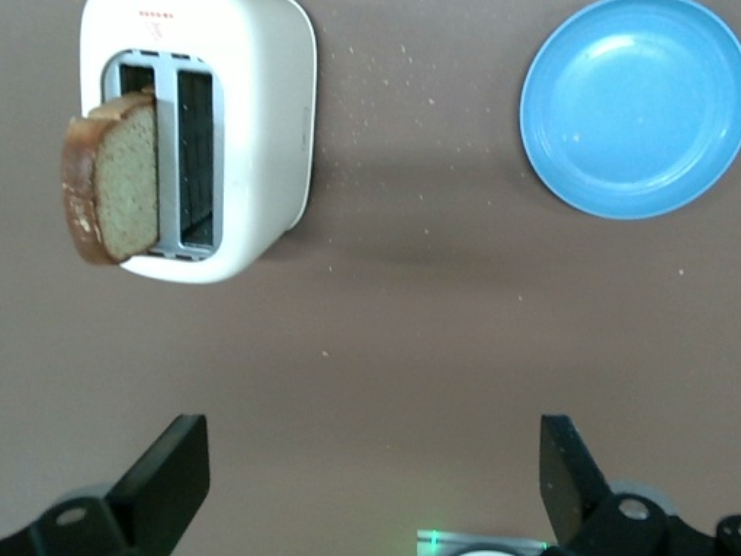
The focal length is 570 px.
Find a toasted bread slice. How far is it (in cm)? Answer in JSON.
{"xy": [111, 145], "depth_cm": 34.3}
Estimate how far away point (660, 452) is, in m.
0.618
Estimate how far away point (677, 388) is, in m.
0.594
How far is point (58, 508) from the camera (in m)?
0.102
